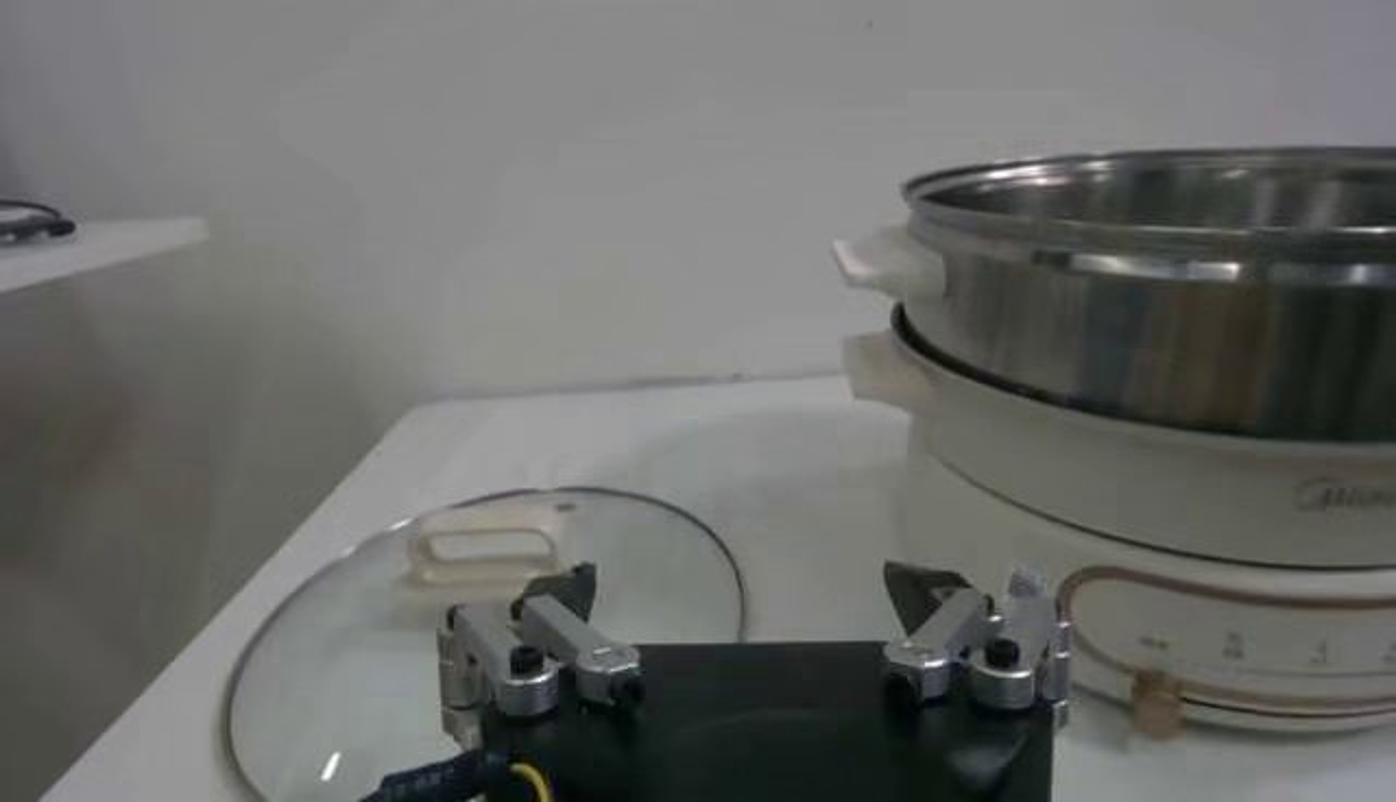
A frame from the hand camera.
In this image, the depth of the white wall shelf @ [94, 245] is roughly 0.482 m.
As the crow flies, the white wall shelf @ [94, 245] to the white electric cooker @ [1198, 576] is 0.664 m.
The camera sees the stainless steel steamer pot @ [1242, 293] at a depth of 0.233 m.
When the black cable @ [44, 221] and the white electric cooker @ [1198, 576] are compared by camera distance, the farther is the black cable.
